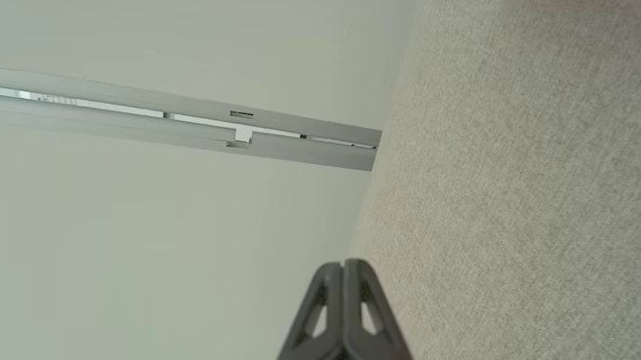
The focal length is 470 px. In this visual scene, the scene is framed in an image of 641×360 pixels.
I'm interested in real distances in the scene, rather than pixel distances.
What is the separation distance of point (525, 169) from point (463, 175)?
0.167 feet

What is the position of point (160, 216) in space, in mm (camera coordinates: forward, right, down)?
(790, -265, 62)

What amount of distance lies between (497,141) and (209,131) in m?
0.570

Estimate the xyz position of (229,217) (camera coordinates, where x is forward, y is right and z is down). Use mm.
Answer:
(816, -156, 66)

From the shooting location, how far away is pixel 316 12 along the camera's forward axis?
27.47 inches

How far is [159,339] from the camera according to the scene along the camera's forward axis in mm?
906

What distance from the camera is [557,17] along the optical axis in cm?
20.8

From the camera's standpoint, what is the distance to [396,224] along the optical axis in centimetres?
34.4

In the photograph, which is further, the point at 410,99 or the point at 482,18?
the point at 410,99

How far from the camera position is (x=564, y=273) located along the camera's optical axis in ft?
0.585

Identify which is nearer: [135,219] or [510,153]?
[510,153]

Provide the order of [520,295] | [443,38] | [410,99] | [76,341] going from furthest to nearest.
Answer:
[76,341]
[410,99]
[443,38]
[520,295]

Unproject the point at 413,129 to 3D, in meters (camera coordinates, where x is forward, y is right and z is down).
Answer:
(0.349, 0.067, -0.036)

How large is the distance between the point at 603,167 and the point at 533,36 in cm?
8.1

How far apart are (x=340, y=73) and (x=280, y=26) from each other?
11.3cm

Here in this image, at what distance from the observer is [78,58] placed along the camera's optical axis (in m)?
0.669

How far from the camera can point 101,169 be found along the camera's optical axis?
737 millimetres

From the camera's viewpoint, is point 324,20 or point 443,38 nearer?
point 443,38

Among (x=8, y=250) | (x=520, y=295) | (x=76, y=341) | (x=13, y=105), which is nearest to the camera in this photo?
(x=520, y=295)

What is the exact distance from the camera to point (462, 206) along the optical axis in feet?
0.841

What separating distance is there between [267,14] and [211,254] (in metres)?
0.410

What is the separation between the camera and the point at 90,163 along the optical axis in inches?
28.72

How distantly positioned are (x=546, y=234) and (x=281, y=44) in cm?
58.2
